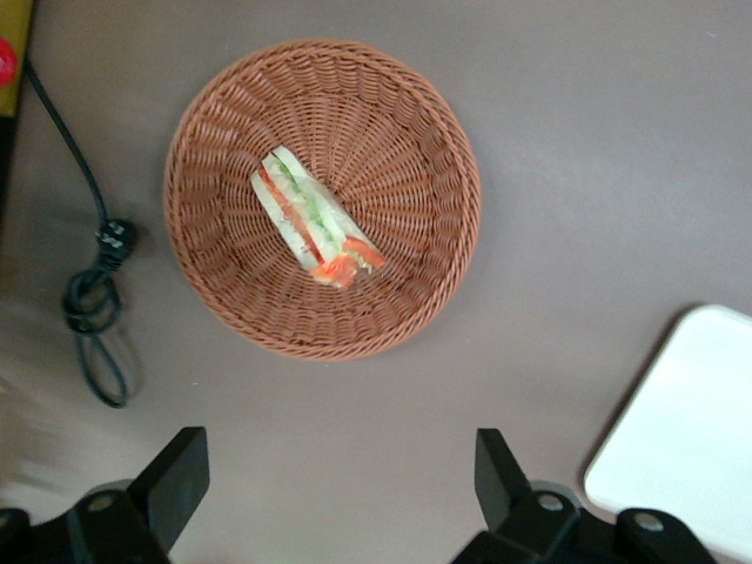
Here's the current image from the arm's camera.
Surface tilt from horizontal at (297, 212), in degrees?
about 45 degrees
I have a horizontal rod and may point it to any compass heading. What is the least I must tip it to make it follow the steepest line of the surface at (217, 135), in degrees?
about 61 degrees
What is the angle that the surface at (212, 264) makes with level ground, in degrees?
about 58 degrees
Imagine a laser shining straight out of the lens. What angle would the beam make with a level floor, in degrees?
about 75 degrees
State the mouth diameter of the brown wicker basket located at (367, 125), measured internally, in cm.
about 27.3 cm
